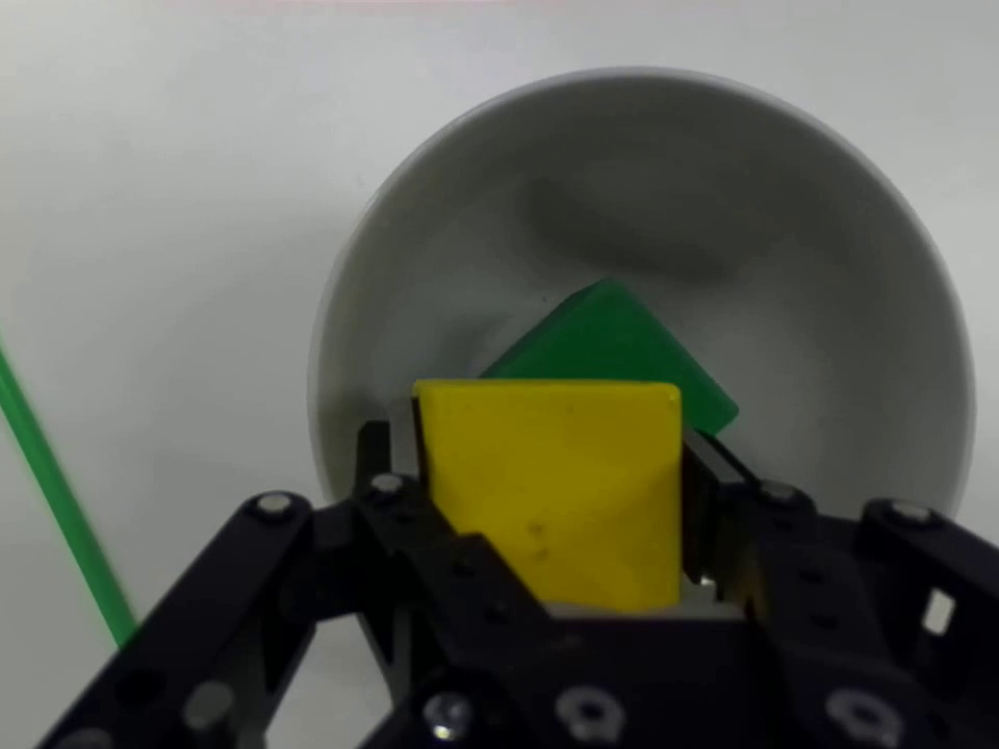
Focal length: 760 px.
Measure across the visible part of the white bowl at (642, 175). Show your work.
Real size ≈ 15.3 cm
Edge pixels: (332, 277), (955, 299)
Apparent size = √((955 − 332)² + (299 − 277)²) = 623 px
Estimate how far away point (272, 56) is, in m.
0.268
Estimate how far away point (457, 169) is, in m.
0.212
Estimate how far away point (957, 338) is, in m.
0.188
